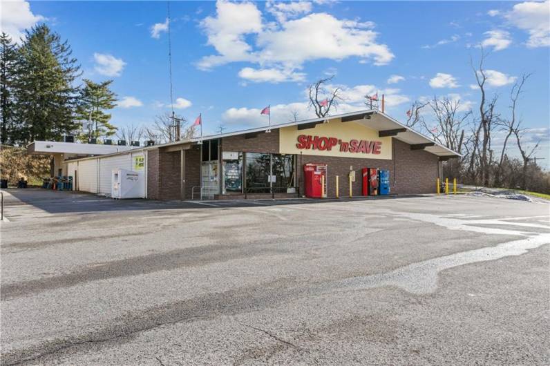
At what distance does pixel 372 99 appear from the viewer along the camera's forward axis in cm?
2403

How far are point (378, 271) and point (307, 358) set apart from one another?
275 centimetres

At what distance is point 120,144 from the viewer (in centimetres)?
3584

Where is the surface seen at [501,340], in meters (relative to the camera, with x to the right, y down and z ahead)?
(1.87, 1.30, 3.14)

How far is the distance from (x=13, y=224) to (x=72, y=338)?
839 centimetres

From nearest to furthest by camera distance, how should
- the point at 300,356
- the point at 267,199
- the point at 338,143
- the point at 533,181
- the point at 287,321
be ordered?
the point at 300,356
the point at 287,321
the point at 267,199
the point at 338,143
the point at 533,181

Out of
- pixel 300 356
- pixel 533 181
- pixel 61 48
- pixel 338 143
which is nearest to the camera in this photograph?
pixel 300 356

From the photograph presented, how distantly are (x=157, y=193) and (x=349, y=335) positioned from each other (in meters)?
17.7

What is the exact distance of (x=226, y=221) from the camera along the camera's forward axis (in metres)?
10.7

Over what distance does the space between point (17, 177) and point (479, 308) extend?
45584mm

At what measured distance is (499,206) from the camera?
17.5 m

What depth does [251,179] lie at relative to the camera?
68.1ft

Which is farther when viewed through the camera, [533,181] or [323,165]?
[533,181]

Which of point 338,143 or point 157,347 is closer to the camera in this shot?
point 157,347

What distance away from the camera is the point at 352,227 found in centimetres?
967

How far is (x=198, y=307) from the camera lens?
12.6 ft

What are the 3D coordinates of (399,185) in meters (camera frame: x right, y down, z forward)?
(9.18, 0.18, 28.14)

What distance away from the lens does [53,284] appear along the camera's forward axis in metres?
4.61

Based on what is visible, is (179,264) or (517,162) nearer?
(179,264)

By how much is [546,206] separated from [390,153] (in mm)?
10817

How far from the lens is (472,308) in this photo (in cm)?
390

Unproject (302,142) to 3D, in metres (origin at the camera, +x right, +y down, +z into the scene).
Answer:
(1.68, -2.42, 22.80)

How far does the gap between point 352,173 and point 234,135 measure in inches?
359
